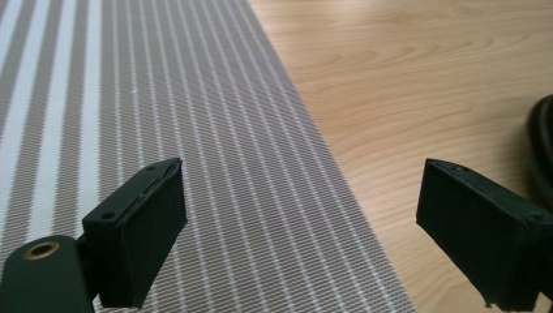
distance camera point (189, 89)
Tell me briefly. About 8.9 in.
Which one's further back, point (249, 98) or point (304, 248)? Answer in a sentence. Point (249, 98) lies farther out.
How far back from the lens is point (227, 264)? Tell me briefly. Estimated at 6.0 in.
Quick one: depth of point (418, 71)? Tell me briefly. Roughly 11.1 in from the viewpoint.
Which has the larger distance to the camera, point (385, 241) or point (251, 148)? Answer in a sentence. Point (251, 148) is deeper.
